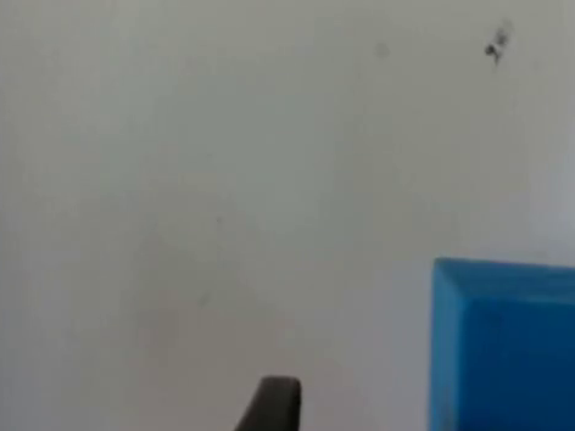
[request] How far is the spot at pixel (541, 273) from me, looking through this camera in cm? Leave out the unit.
[reply] 15.2
[request] Tell me if the spot at pixel (65, 0) is nearer to the camera than 40 centimetres. Answer yes or no.
[reply] yes
[request] Estimate how far from the lens the spot at pixel (143, 424) is. I need it in cm. Leave out the unit.
[reply] 17.7
[request] How distant is the spot at pixel (541, 273) from the spot at pixel (328, 169) in cm? Leave out the unit.
[reply] 5.1
[request] Please tell me the depth of the spot at pixel (328, 169) as seen from the camera. I need it in cm. Leave out the unit.
[reply] 16.9
[request] Estimate how far from the lens the spot at pixel (411, 62) is. I need it in cm. Leave out the unit.
[reply] 16.6
